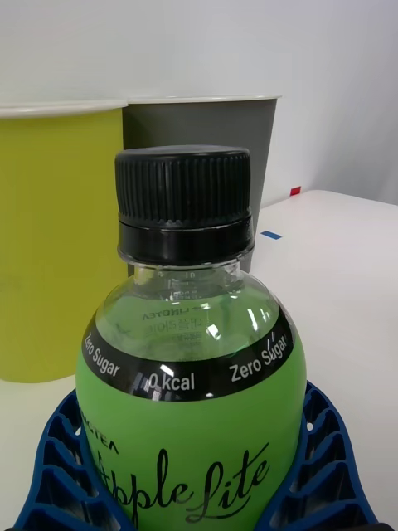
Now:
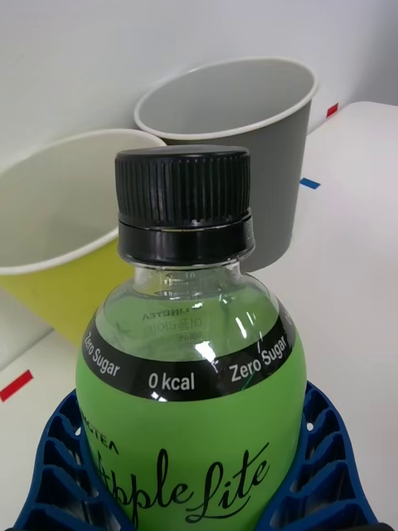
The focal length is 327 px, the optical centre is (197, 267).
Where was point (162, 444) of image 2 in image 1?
moved
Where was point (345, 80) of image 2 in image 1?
[307, 166]
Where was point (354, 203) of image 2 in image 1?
[314, 253]
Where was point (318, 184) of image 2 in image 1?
[280, 236]
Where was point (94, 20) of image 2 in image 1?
[85, 16]
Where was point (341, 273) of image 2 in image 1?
[299, 304]
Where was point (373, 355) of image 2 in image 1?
[335, 382]
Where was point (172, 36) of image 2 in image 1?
[156, 62]
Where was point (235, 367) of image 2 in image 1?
moved
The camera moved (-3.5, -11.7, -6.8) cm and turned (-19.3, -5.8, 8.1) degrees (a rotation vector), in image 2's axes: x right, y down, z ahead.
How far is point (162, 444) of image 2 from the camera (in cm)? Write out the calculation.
In image 1: it moved, so can't triangulate
Depth ≈ 7.9 cm
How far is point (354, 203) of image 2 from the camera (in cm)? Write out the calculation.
In image 1: (314, 253)
Lens distortion: small
Corrected for the turn = (314, 253) rotated by (19.3, 5.8, -8.1) degrees = (353, 111)
Parallax in y = 111 - 203 = -92 px
Pixels from centre = 111 - 267 = -156 px
Depth = (focal length · move down - pixels from centre · move ahead) / parallax = (327 · (-11.7) - (-156) · (-6.8)) / (-92) = (-3825.9 - 1060.8) / (-92) = -4886.7 / (-92) = 53.1 cm
